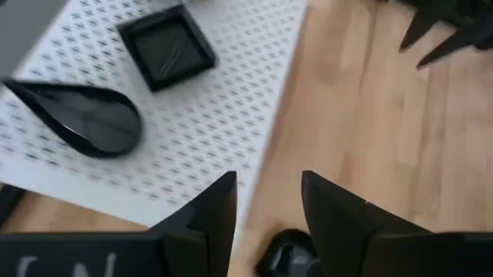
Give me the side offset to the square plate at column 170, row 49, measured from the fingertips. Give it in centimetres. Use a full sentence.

Seen from the wrist camera, the square plate at column 170, row 49 is offset from the fingertips by 7.6 centimetres left.

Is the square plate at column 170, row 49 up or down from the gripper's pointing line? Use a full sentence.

For pointing at the square plate at column 170, row 49, the required vertical shift in the end effector's frame is up.

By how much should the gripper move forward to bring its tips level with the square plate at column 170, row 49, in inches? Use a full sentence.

The fingertips would draw level with the square plate at column 170, row 49 after a forward move of 4.9 inches.

